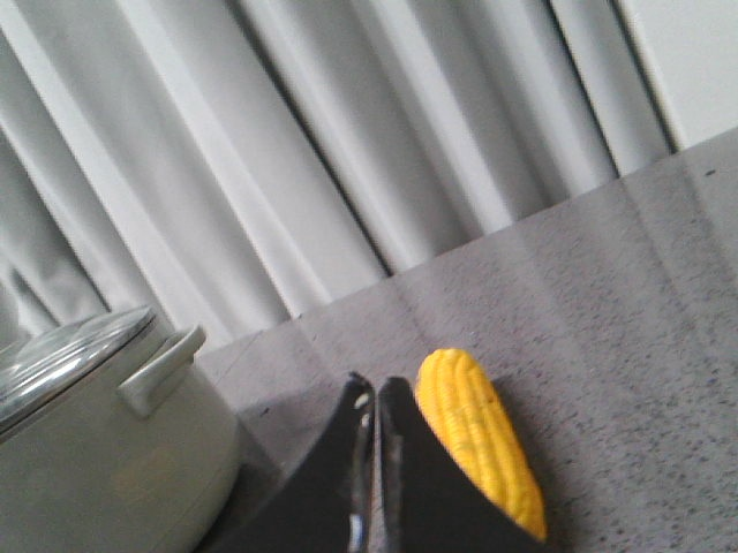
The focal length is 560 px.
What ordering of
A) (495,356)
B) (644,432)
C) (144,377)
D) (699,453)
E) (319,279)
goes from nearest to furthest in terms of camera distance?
1. (699,453)
2. (644,432)
3. (144,377)
4. (495,356)
5. (319,279)

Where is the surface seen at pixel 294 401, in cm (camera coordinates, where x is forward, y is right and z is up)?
(50.9, -7.1, -12.3)

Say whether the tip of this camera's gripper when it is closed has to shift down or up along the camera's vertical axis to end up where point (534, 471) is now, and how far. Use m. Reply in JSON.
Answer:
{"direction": "down", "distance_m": 0.070}

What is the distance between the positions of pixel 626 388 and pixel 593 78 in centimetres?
42.1

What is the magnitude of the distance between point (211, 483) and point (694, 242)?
14.75 inches

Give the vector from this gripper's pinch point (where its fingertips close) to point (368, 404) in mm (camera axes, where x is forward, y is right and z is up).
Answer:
(-17, -2, 7)

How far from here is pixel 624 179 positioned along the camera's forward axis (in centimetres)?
62.2

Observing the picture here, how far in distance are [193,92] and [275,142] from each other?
0.362ft

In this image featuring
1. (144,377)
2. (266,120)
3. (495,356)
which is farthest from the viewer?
(266,120)

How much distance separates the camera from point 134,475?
0.32 m

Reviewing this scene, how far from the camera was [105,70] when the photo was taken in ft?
2.38

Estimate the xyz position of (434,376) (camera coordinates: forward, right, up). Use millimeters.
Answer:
(317, 34, -63)

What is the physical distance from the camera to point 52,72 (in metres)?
0.70

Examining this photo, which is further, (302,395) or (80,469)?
(302,395)

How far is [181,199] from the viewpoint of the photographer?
0.76 meters

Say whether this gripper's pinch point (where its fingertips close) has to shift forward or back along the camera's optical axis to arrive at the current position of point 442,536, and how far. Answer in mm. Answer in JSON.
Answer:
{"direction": "back", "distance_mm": 53}

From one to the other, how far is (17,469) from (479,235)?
552 mm

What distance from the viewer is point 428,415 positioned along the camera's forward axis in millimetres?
281

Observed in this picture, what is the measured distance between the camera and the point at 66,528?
0.30 meters

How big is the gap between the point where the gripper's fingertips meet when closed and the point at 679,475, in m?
0.18

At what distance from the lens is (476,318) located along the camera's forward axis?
1.570 feet

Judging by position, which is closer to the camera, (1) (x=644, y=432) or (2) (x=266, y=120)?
(1) (x=644, y=432)

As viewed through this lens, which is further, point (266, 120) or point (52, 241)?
point (52, 241)

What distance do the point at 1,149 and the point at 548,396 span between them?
0.84 meters

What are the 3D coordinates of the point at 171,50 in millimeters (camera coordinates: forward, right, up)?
(658, -234, 248)

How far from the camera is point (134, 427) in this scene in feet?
1.08

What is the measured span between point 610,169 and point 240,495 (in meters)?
0.52
